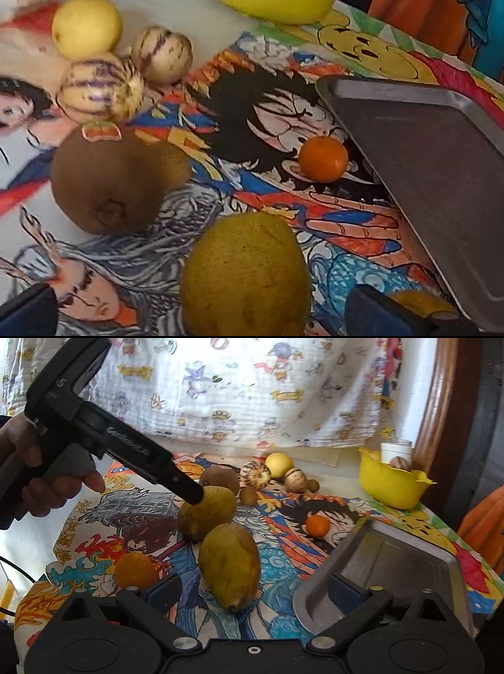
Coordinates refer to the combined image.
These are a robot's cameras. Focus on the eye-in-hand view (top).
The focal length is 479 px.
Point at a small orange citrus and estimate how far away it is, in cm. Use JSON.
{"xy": [321, 159], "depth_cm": 30.9}
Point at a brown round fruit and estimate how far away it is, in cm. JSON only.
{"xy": [106, 184], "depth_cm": 21.0}
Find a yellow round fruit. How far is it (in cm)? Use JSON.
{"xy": [86, 26], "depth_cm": 35.5}
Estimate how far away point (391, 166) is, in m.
0.354
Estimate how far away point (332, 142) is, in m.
0.316
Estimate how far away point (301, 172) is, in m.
0.325
